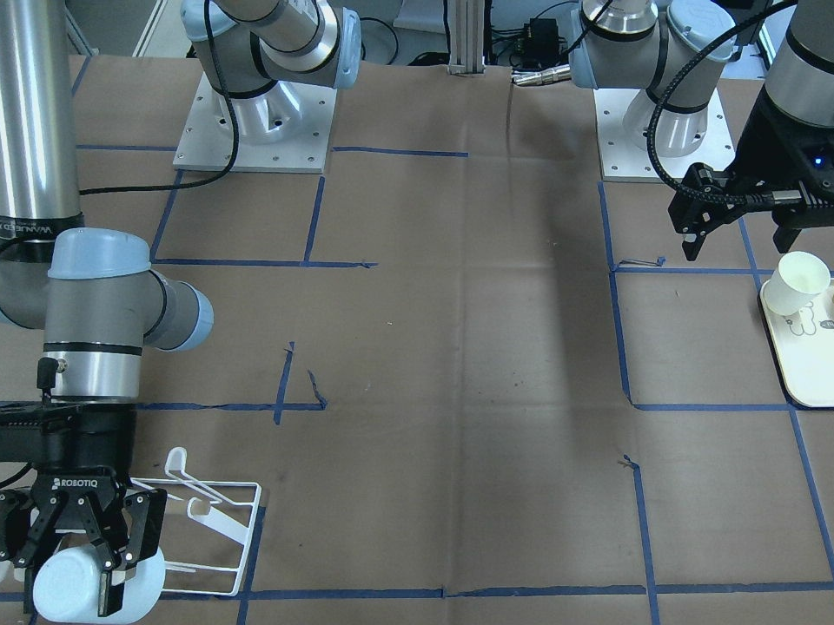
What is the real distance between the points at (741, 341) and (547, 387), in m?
0.315
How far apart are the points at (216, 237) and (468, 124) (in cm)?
48.7
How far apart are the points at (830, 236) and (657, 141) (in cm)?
33.9
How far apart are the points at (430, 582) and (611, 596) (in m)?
0.222
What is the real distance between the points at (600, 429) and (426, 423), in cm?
24.3
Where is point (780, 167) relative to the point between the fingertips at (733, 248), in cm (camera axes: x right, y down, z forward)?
-1.3, -4.6, -12.9
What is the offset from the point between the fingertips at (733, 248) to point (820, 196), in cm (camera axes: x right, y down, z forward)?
-0.8, -1.5, -17.9
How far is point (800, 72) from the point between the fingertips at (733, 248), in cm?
20.7
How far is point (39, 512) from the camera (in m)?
0.499
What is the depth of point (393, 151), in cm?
108.7
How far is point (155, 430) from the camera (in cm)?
81.8
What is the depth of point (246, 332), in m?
0.897
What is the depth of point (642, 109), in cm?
107.3
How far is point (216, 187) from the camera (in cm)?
103.1
